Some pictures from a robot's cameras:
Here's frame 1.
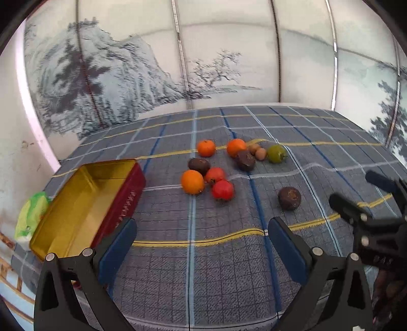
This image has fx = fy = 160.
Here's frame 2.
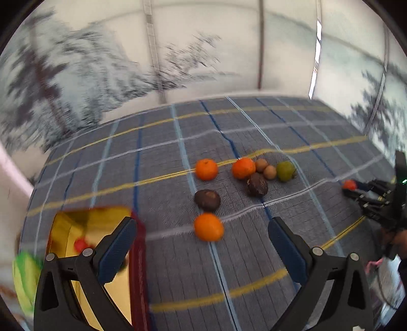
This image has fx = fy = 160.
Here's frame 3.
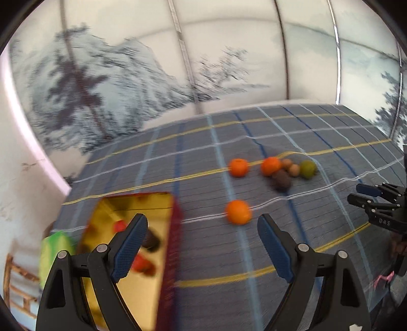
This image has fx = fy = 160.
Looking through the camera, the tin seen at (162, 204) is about 278 millimeters away.
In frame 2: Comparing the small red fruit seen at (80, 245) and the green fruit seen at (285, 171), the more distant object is the green fruit.
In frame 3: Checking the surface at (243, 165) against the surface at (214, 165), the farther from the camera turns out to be the surface at (214, 165).
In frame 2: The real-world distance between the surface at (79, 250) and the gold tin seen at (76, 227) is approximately 74 millimeters.
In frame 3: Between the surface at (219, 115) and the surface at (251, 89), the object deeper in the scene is the surface at (251, 89).
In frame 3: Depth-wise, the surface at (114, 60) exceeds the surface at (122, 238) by 394 millimeters.
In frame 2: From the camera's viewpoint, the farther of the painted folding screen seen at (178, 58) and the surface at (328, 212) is the painted folding screen seen at (178, 58).
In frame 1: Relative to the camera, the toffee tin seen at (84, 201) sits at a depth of 267 millimeters.
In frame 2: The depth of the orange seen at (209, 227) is 190 millimeters.
